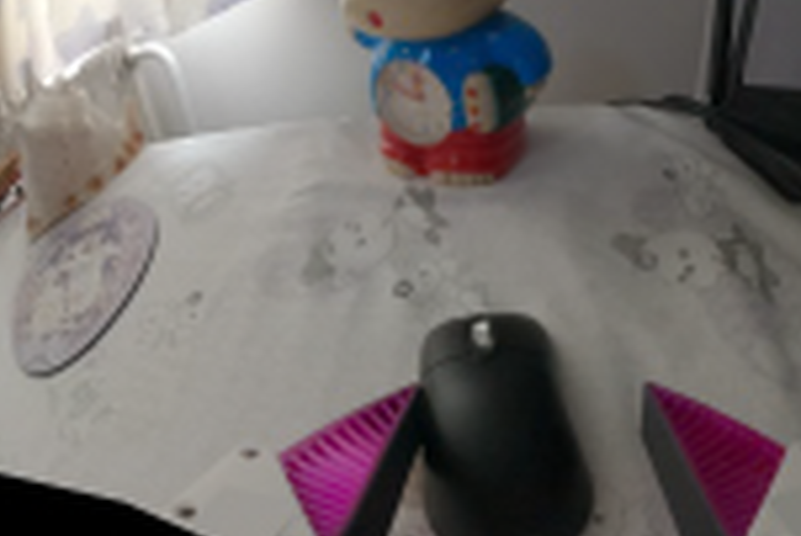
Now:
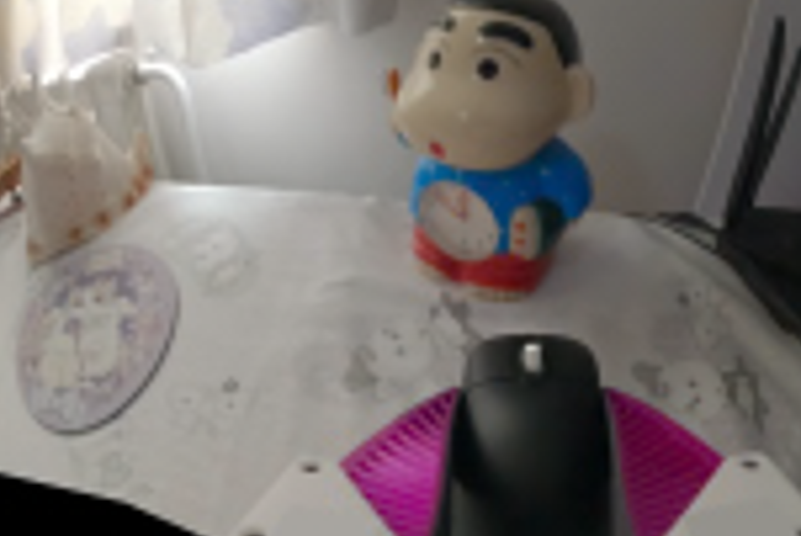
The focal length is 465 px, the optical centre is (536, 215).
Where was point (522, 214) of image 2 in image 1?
[473, 81]
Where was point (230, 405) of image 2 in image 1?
[192, 316]
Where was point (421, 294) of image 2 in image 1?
[386, 188]
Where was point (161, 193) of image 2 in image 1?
[150, 152]
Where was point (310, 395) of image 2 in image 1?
[268, 293]
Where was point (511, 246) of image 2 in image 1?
[467, 118]
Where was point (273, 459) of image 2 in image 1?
[225, 359]
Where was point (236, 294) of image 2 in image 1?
[210, 217]
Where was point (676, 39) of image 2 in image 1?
out of view
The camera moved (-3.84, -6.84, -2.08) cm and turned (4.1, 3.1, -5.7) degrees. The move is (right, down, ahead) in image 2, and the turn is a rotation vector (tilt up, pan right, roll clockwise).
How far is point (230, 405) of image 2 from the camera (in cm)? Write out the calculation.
In image 1: (192, 316)
Lens distortion: too large to triangulate
Estimated depth ≈ 23.8 cm
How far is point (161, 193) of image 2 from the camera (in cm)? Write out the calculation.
In image 1: (150, 152)
Lens distortion: too large to triangulate
Estimated depth ≈ 40.4 cm
